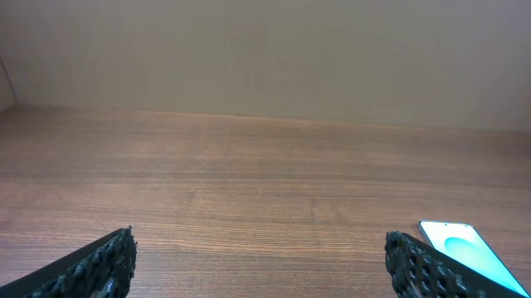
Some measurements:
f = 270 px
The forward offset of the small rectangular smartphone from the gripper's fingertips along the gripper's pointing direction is 174 mm.
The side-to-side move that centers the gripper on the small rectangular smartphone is 231 mm to the right.
